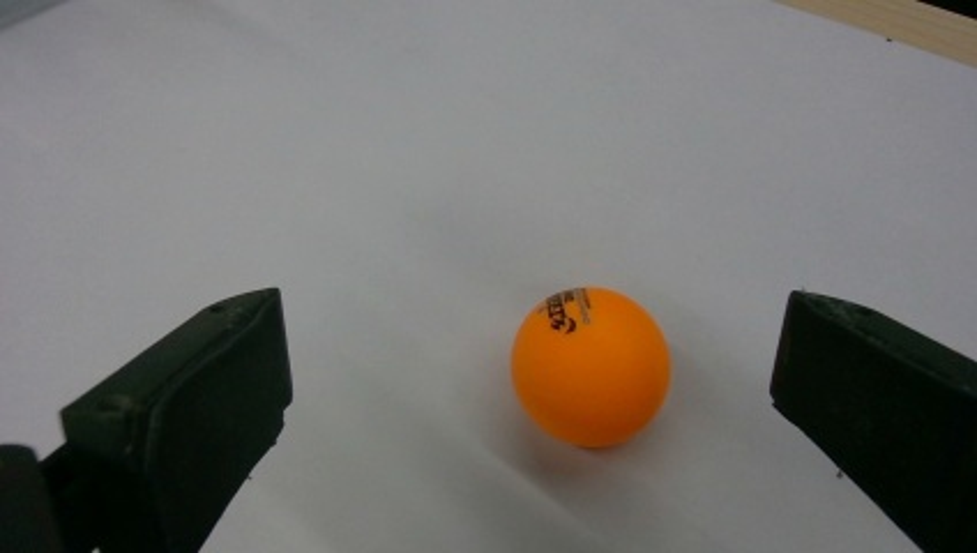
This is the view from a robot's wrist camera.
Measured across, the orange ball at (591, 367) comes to 4 centimeters.
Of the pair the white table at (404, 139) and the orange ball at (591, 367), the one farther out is the white table.
